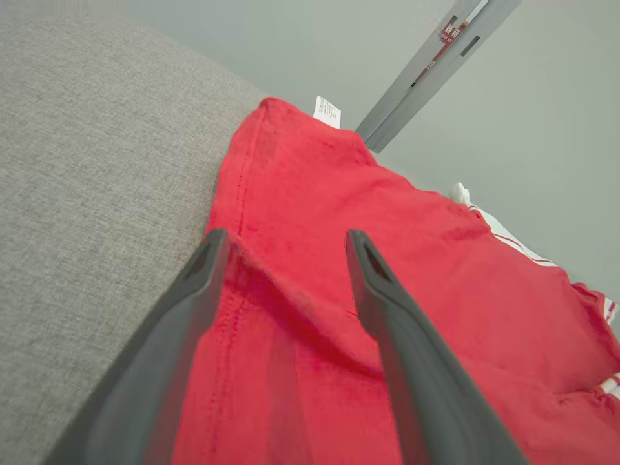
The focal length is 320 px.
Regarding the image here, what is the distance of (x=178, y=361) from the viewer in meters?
0.065

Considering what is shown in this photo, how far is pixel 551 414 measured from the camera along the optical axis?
0.187 m

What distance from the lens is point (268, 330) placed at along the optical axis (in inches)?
5.29

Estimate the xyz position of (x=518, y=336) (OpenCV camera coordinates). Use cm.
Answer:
(15.2, 7.5, 24.3)

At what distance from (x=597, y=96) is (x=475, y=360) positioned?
64.3cm

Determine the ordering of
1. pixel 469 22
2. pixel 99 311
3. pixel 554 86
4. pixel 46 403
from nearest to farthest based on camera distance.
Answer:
pixel 46 403 → pixel 99 311 → pixel 469 22 → pixel 554 86

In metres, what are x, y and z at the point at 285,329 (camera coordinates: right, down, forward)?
(-0.011, 0.042, 0.137)

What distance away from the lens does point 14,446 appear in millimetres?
77

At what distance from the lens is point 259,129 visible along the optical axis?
209 millimetres

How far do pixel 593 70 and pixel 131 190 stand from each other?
741mm

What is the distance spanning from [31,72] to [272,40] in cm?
45.2

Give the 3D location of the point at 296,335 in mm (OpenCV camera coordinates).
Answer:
(-6, 45, 138)

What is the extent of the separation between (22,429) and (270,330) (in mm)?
87

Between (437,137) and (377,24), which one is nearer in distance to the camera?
(377,24)

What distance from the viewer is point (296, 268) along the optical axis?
0.162 metres

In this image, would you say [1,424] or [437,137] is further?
[437,137]

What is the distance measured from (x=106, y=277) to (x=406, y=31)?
1.900ft

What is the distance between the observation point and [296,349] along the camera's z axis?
0.448ft

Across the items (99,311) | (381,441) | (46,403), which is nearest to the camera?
(46,403)

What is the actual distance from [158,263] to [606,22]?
0.728 meters

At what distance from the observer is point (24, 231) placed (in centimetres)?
10.7

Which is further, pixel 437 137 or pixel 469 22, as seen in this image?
pixel 437 137

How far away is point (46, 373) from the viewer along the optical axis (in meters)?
0.089
